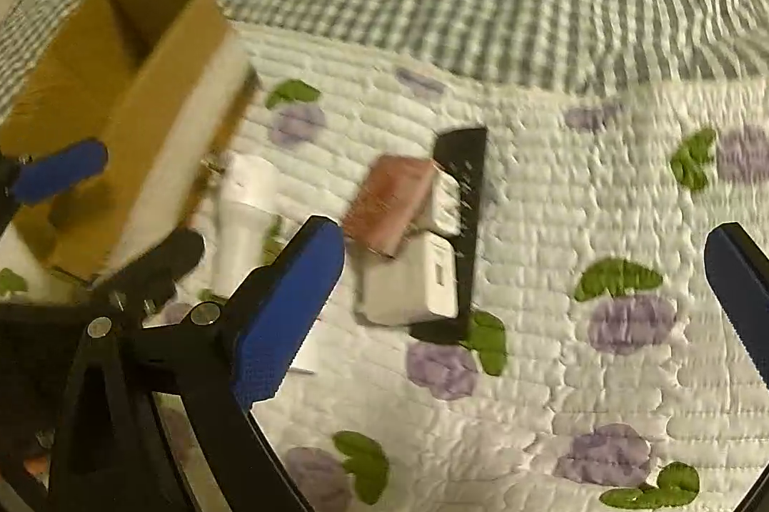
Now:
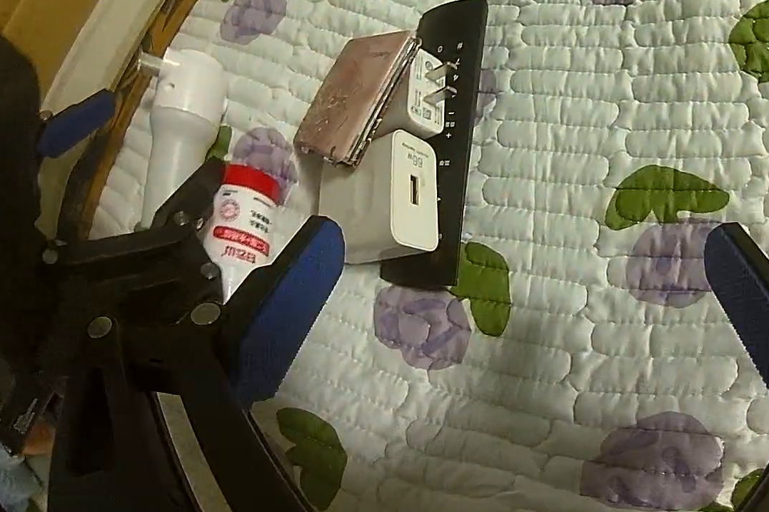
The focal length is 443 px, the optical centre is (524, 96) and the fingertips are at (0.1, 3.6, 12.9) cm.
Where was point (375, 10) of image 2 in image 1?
[398, 129]
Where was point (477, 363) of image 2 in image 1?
[484, 395]
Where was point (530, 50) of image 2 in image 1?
[520, 166]
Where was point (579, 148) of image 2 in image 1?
[556, 243]
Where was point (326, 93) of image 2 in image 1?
[365, 197]
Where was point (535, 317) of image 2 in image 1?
[525, 363]
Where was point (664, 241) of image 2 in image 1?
[615, 310]
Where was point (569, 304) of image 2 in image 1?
[548, 353]
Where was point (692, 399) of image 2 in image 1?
[630, 415]
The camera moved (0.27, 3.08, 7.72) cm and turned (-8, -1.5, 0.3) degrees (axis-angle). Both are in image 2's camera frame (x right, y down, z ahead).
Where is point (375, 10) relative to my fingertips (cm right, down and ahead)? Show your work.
Match in image 1: (398, 129)
Lens distortion: too large to triangulate
Depth by eye ~ 24.5 cm
Right of the camera ~ -8.7 cm
Down from the camera ~ -5.0 cm
From the fingertips = (right, down, depth) - fingertips = (-8.7, -5.0, 24.5) - (0.1, 3.6, 12.9) = (-8.8, -8.6, 11.6) cm
Is that point where the fingertips would close? no
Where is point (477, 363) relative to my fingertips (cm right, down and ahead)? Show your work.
Match in image 1: (484, 395)
Lens distortion: too large to triangulate
Depth by eye ~ 15.8 cm
Right of the camera ~ -1.9 cm
Down from the camera ~ 11.0 cm
From the fingertips = (right, down, depth) - fingertips = (-1.9, 11.0, 15.8) - (0.1, 3.6, 12.9) = (-2.0, 7.4, 2.9) cm
Is that point where the fingertips would close? no
